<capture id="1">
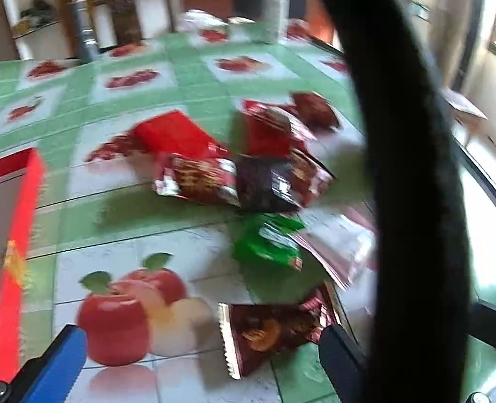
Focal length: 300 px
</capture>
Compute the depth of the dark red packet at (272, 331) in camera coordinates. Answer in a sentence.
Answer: The dark red packet at (272, 331) has a depth from the camera of 15.4 cm.
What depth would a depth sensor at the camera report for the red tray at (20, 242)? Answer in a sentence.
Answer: The range from the camera to the red tray at (20, 242) is 17.7 cm.
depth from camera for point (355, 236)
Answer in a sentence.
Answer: Point (355, 236) lies at roughly 19.8 cm from the camera.
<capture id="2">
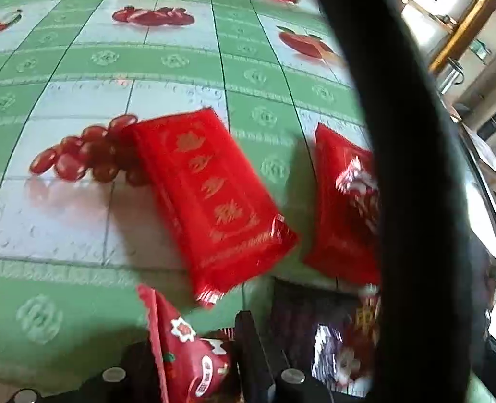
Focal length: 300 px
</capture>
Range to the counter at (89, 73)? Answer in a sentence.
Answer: The distance between the lens and the counter at (89, 73) is 18.7 cm.
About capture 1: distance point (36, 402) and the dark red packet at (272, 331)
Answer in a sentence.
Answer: Going straight from point (36, 402) to the dark red packet at (272, 331) covers 12.7 cm.
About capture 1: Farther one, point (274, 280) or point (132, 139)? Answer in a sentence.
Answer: Comparing point (274, 280) with point (132, 139), the object at greater depth is point (132, 139).
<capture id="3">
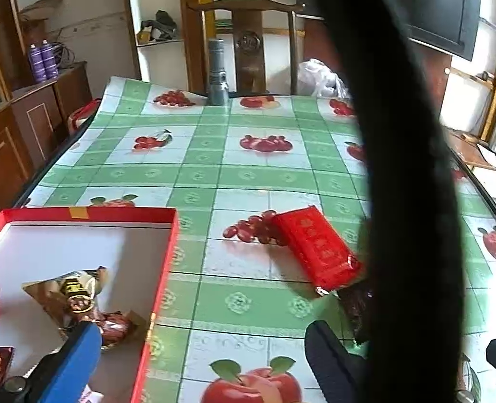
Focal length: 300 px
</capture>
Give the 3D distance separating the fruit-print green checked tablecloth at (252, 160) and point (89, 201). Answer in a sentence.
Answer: The fruit-print green checked tablecloth at (252, 160) and point (89, 201) are 24.6 cm apart.
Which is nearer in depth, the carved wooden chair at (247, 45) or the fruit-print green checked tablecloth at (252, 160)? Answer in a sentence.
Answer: For the carved wooden chair at (247, 45) versus the fruit-print green checked tablecloth at (252, 160), closer to the camera is the fruit-print green checked tablecloth.
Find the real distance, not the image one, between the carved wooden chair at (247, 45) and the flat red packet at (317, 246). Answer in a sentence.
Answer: Measured point to point, the carved wooden chair at (247, 45) and the flat red packet at (317, 246) are 103.2 cm apart.
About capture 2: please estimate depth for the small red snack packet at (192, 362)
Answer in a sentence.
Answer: The scene depth at the small red snack packet at (192, 362) is 8.0 cm.
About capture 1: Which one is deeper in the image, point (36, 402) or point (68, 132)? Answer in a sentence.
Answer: Given point (68, 132) and point (36, 402), the farther one from the lens is point (68, 132).
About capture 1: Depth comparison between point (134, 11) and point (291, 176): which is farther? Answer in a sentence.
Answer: Given point (134, 11) and point (291, 176), the farther one from the lens is point (134, 11).
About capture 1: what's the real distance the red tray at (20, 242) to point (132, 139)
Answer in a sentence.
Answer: The distance separating the red tray at (20, 242) and point (132, 139) is roughly 16.3 cm.
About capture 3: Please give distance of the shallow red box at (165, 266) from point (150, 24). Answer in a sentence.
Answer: The real-world distance between the shallow red box at (165, 266) and point (150, 24) is approximately 148.7 cm.
